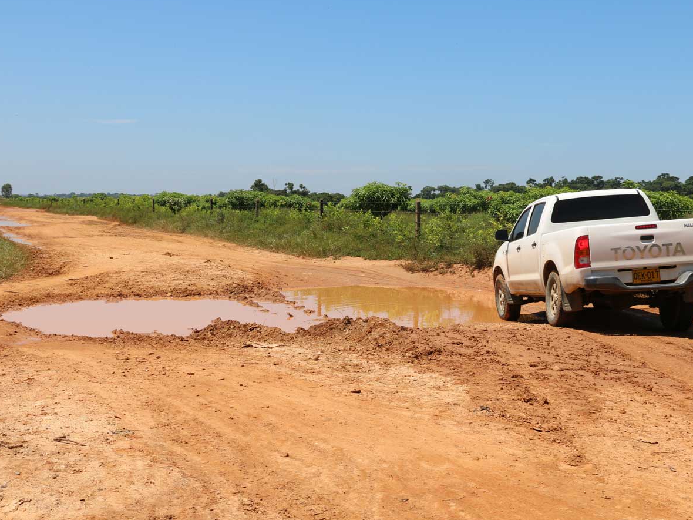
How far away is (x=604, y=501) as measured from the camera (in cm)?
416

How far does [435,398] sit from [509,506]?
8.01 ft

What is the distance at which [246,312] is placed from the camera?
1263 centimetres

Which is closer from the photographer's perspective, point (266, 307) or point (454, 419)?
point (454, 419)

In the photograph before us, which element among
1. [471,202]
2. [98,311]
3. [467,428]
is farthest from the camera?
[471,202]

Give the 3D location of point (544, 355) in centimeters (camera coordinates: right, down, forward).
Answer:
(236, 115, 812)

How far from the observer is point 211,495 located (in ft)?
14.0

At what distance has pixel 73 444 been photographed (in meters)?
5.08

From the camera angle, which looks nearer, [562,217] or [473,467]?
[473,467]

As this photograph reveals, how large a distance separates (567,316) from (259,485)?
6.45 m

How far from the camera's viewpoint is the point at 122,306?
13258mm

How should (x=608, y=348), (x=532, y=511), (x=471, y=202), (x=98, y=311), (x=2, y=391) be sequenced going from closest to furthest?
(x=532, y=511), (x=2, y=391), (x=608, y=348), (x=98, y=311), (x=471, y=202)

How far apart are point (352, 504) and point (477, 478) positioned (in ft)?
3.00

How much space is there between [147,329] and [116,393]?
14.4 feet

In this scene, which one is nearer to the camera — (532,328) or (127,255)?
(532,328)

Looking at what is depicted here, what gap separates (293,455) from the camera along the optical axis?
494cm

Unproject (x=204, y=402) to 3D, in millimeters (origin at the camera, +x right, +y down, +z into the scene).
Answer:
(-1323, 1321, 6361)

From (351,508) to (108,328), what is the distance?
797cm

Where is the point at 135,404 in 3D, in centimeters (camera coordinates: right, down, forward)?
(-192, 132, 625)

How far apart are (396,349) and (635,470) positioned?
4.26 meters

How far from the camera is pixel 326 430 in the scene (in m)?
5.47

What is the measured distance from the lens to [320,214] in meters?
29.2

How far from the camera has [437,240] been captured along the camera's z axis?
2096 cm
